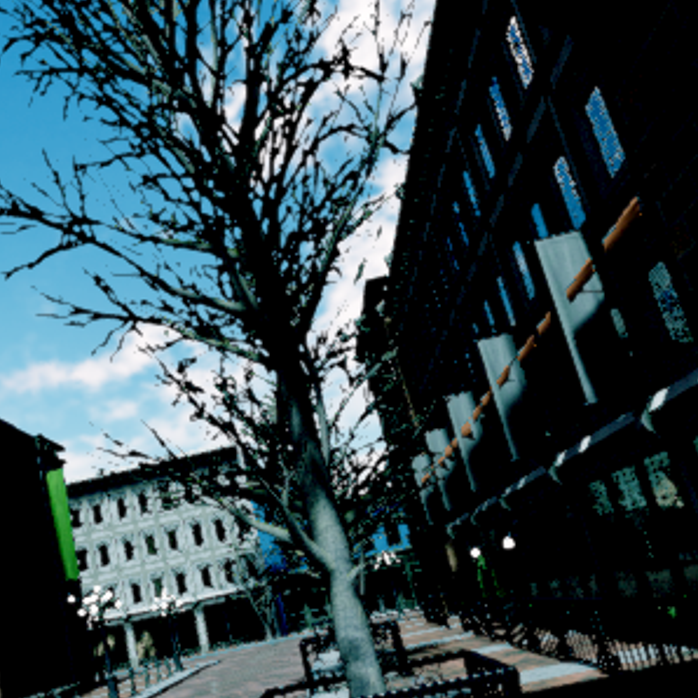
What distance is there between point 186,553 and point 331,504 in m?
45.8

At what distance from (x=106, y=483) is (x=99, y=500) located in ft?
4.17

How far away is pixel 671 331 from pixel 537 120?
506 cm

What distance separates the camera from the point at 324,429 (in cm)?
1614

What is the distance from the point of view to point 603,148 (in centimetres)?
1325

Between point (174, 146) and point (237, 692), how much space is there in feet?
55.9

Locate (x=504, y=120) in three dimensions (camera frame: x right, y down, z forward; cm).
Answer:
(307, -462, 1721)

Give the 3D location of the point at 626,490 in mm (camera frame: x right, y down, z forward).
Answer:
(5041, 2766, 14846)

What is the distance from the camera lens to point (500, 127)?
17.5 meters

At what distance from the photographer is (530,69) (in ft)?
50.5

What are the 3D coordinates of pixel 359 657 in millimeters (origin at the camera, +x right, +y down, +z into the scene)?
(80, 2653, 6234)

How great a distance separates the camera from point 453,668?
1463cm

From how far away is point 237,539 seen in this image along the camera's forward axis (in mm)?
49947

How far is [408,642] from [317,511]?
59.0 feet

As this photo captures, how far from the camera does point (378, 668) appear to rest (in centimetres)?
626

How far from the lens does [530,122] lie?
15502 mm

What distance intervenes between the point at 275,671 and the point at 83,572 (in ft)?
99.5

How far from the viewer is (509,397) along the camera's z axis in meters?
17.8
